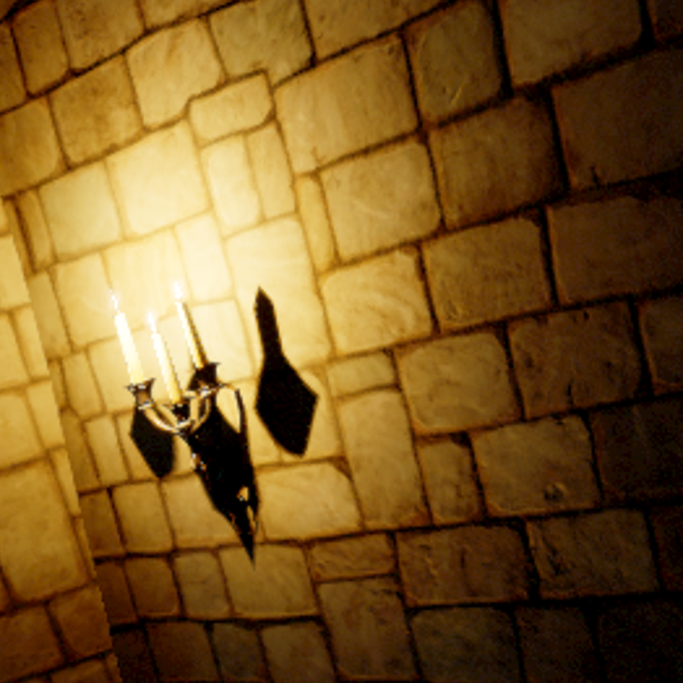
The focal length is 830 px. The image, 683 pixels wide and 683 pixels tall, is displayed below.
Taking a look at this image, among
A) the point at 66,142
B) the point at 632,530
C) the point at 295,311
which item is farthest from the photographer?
the point at 66,142

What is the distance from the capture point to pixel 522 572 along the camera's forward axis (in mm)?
2849

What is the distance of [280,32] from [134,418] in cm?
168

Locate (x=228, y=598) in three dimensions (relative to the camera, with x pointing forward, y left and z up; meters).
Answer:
(3.54, 0.49, -1.13)

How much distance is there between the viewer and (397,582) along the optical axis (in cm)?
311

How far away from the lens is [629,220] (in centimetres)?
254

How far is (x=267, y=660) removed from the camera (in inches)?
137

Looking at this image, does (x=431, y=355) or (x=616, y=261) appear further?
(x=431, y=355)

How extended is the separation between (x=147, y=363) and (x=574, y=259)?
1.86 metres

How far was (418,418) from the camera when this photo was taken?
2977 millimetres

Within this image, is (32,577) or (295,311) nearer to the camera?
(295,311)

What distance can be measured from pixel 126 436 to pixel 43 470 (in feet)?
1.63

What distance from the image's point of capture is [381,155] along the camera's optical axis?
2.93 metres

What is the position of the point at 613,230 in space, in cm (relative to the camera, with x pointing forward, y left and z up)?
(257, -84, 33)

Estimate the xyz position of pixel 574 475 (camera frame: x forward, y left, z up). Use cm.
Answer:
(272, -78, -46)

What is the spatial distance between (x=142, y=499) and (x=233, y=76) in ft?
5.93

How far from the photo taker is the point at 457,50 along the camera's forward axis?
276 cm

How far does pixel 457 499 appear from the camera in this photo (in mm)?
2943

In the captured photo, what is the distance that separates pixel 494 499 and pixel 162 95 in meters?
1.98

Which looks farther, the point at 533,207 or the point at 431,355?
the point at 431,355

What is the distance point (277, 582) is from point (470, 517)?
0.95m

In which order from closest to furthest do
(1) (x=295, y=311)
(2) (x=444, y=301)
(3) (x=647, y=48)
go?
(3) (x=647, y=48) < (2) (x=444, y=301) < (1) (x=295, y=311)

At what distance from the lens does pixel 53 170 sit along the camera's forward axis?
369cm
